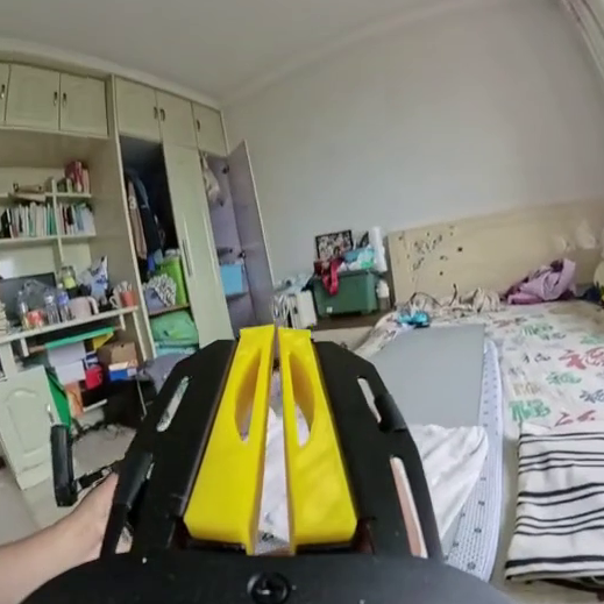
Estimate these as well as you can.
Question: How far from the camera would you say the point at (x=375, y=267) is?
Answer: It's roughly 344 centimeters from the lens.

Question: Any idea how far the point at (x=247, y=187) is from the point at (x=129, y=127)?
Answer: Roughly 166 centimeters.

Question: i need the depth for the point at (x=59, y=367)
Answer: Approximately 250 centimeters.

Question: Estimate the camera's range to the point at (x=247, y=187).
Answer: Roughly 417 centimeters.

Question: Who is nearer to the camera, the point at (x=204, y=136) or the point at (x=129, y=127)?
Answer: The point at (x=129, y=127) is closer.

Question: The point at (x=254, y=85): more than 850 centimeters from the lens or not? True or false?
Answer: False

